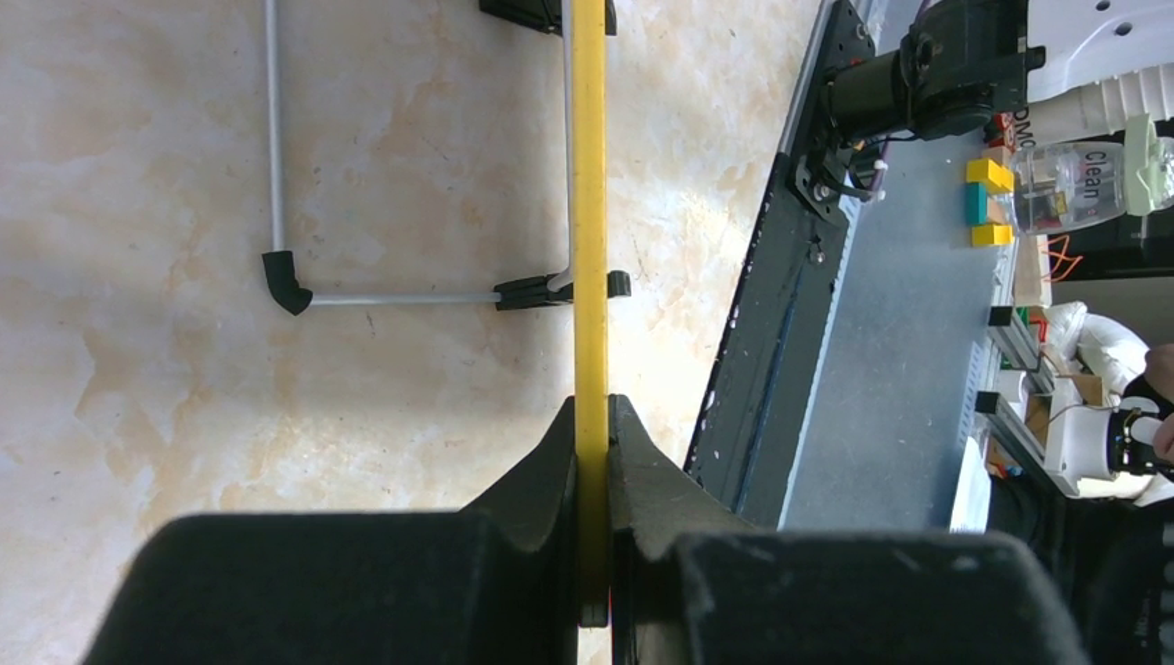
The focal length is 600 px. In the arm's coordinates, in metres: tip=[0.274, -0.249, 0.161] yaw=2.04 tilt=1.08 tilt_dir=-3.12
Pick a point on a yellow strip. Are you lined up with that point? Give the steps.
Yellow strip: at (589, 56)
Going straight down, the gripper lands at: (384, 387)
Offset right in the picture ≈ -0.035 m (measured in the arm's xy plane; from this camera angle, the point appears right of the landing spot)
Offset up in the picture ≈ 0.062 m
Picture right, in the arm's axes = (cos(yaw), sin(yaw)) = (cos(2.04), sin(2.04)) = (-0.452, 0.892)
Picture up, in the arm's axes = (-sin(yaw), cos(yaw)) = (-0.892, -0.452)
Move = offset right × picture right + offset up × picture up = -0.035 × (-0.452, 0.892) + 0.062 × (-0.892, -0.452) = (-0.039, -0.059) m
Target = tip + move = (0.274, -0.249) + (-0.039, -0.059) = (0.235, -0.308) m
Length of the move = √((-0.039)² + (-0.059)²) = 0.071 m
Lined up (within 0.02 m)? 0.071 ≥ 0.02, so no
